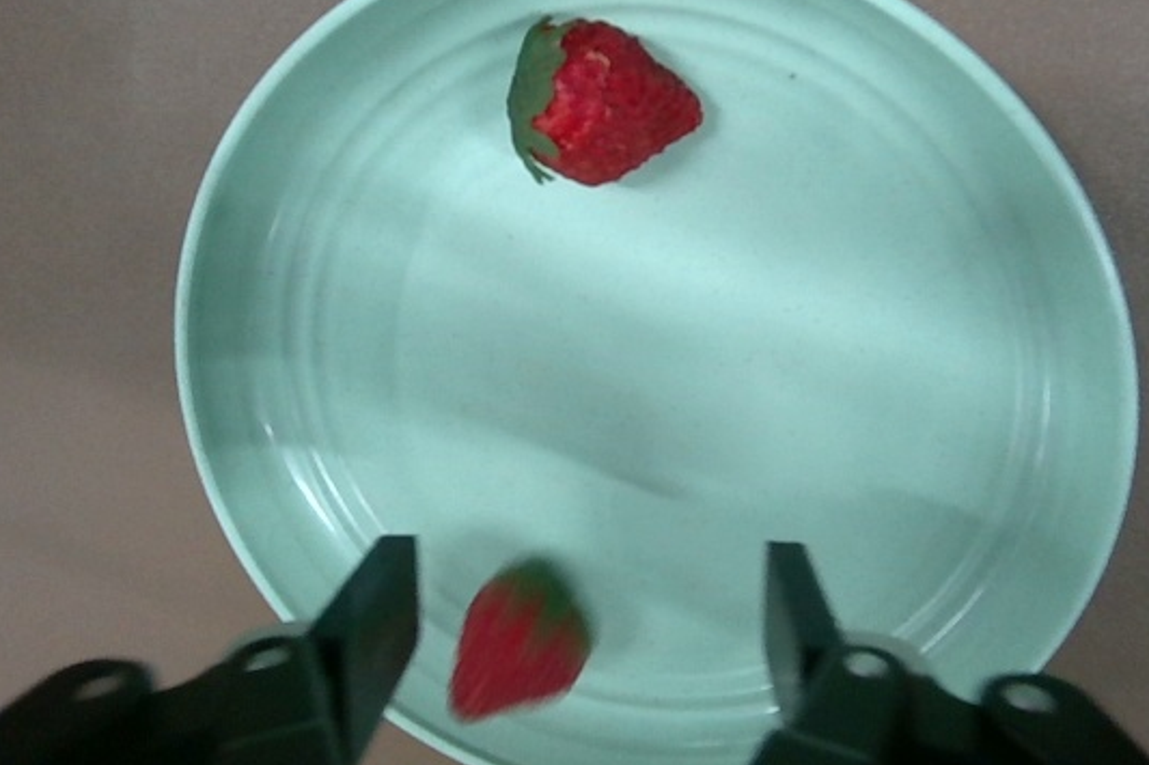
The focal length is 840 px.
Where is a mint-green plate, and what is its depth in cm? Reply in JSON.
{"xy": [1025, 283], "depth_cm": 16.0}
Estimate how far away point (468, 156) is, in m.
0.18
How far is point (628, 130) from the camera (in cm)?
15.5
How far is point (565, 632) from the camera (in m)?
0.20
